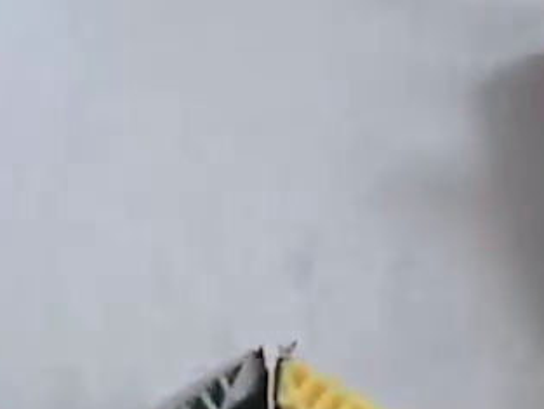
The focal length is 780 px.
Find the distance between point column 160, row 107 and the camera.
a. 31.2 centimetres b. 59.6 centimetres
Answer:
a. 31.2 centimetres
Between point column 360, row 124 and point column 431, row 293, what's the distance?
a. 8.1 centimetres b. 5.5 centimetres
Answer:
a. 8.1 centimetres
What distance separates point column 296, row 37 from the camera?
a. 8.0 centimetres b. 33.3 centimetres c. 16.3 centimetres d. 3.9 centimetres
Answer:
b. 33.3 centimetres
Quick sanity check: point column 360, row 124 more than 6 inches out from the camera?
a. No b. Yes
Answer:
b. Yes
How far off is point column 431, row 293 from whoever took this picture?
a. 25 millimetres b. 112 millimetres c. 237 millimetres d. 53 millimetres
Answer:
c. 237 millimetres
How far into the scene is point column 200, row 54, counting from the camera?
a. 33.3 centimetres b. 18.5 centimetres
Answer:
a. 33.3 centimetres
